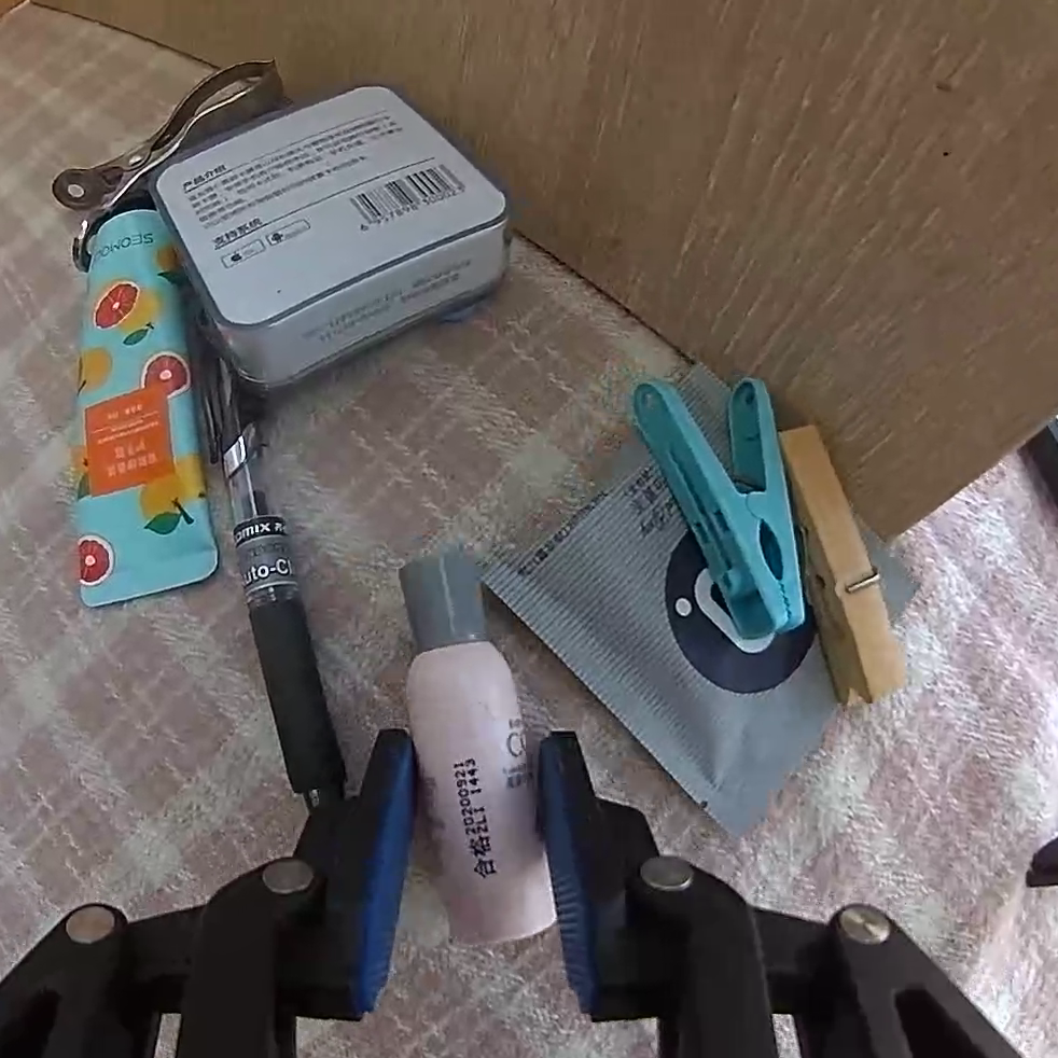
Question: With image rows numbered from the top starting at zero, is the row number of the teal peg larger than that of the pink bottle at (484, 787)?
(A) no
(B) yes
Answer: A

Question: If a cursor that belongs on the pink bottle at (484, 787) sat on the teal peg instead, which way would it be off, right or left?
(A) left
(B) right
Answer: B

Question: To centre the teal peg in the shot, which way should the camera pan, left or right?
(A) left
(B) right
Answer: B

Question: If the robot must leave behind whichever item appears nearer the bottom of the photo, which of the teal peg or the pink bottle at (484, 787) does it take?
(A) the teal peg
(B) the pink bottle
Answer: A

